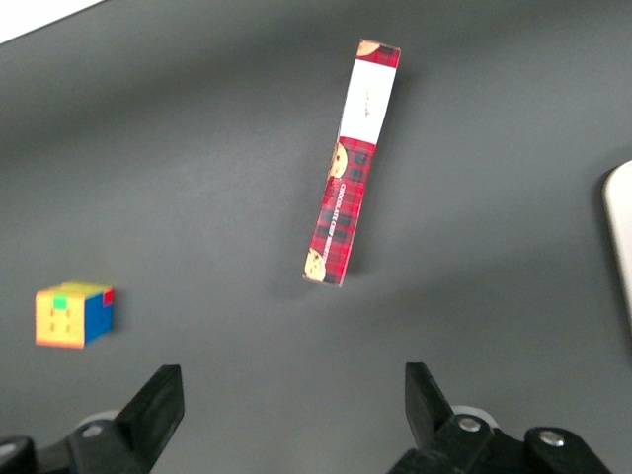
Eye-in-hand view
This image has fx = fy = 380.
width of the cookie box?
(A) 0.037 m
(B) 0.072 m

(A)

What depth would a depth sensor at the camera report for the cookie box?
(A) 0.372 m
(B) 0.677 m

(A)

